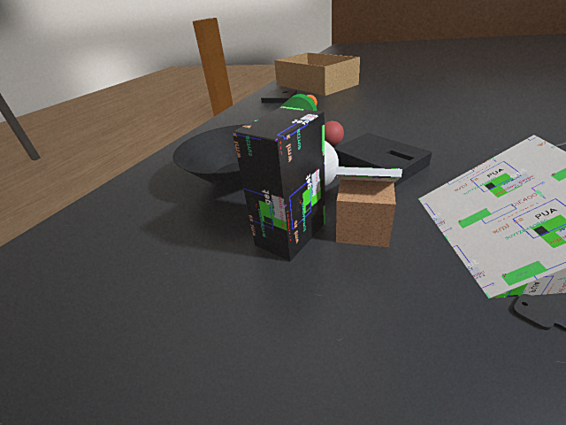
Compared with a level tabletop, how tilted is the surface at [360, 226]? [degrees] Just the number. 90
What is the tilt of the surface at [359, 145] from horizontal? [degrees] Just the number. 0
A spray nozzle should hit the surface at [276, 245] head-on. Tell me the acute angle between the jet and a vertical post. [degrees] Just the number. 90
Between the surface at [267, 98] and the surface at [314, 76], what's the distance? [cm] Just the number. 13.4
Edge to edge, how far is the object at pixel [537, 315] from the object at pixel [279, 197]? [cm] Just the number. 17.8
